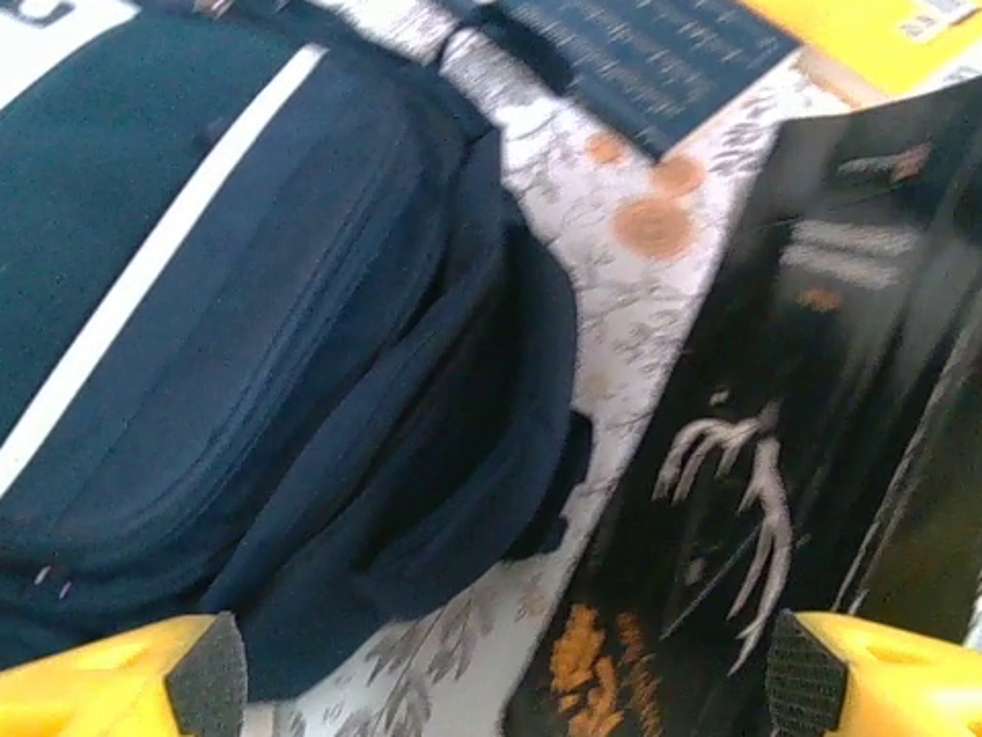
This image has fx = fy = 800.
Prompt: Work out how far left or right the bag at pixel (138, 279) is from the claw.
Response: 12.4 cm to the left

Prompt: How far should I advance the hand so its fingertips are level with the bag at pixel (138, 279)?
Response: approx. 18.8 cm

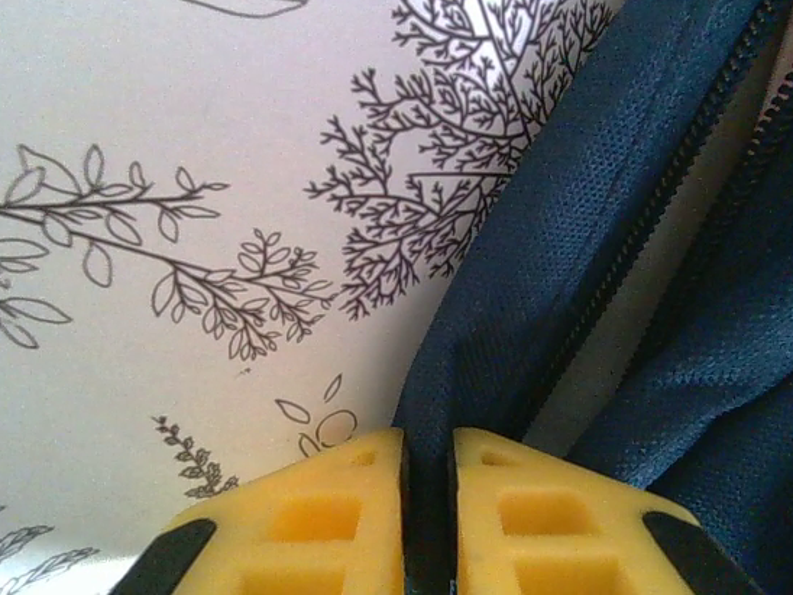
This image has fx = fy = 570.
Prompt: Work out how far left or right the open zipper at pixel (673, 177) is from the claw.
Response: 4.2 cm to the right

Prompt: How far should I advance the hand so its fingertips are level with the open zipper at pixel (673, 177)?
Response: approx. 2.2 cm

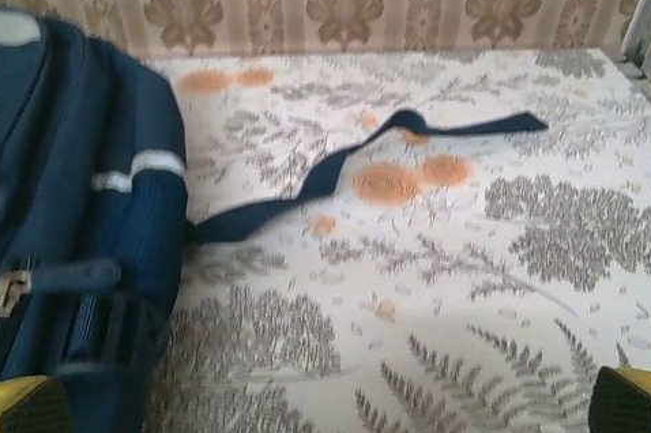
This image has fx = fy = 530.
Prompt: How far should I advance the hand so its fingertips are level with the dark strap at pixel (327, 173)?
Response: approx. 22.9 cm

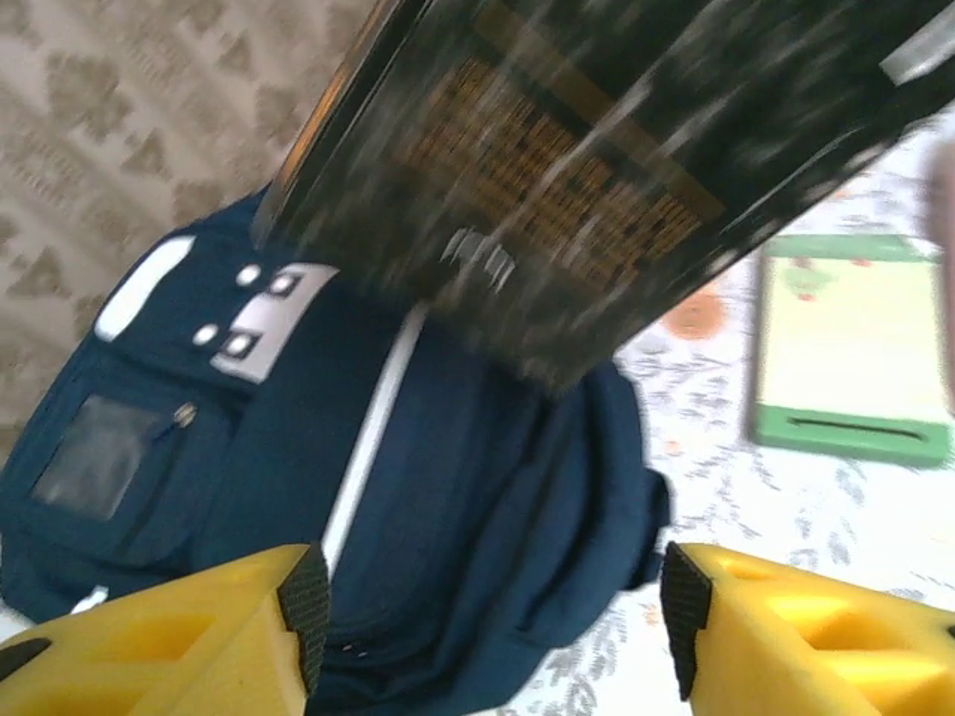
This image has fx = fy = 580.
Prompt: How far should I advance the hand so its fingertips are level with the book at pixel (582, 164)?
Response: approx. 12.9 cm

